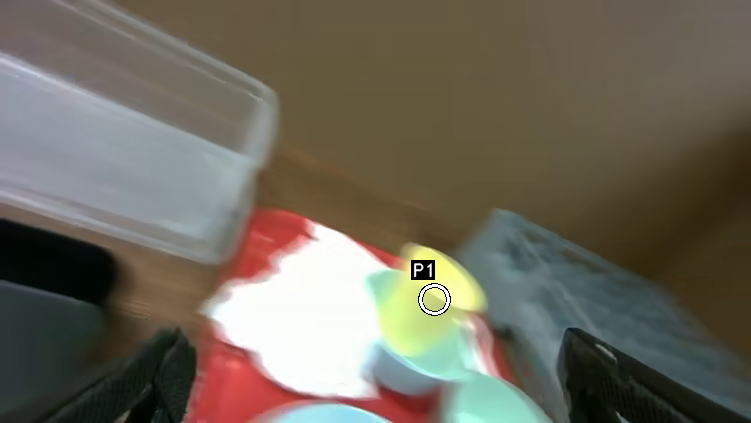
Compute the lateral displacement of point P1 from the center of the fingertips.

4.7 cm to the right

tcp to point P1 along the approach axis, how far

17.8 cm

